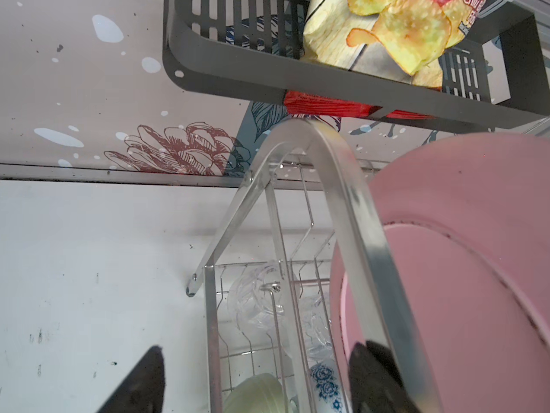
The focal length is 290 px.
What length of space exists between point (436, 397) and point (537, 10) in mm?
460

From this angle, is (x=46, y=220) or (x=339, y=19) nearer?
(x=339, y=19)

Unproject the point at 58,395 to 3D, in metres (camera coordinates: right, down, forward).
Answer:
(-0.266, 0.215, 0.352)

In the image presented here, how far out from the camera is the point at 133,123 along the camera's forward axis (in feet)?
1.45

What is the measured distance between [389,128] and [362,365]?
0.58m

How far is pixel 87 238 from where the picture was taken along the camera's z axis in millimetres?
433

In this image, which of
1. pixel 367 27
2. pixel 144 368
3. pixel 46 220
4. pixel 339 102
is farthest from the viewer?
pixel 46 220

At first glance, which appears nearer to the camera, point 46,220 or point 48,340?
point 48,340

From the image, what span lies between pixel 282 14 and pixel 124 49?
0.21 m

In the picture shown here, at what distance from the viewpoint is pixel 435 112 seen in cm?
28.9

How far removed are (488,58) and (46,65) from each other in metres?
0.65

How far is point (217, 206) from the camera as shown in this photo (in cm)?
54.6

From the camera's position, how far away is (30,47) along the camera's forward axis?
30.9cm

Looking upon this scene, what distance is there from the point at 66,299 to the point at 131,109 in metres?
0.27

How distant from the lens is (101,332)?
0.39 meters

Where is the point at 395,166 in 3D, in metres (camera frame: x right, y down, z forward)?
(0.056, -0.018, 0.141)

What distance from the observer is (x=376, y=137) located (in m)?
0.62

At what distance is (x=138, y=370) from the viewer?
8.0 centimetres

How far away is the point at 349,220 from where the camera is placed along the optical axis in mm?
96

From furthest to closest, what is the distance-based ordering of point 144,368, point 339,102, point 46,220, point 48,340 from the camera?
1. point 46,220
2. point 48,340
3. point 339,102
4. point 144,368

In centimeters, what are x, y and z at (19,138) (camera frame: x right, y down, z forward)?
(-38.7, -9.6, 41.1)

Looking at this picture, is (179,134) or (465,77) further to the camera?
(179,134)

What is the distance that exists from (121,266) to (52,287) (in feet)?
0.29
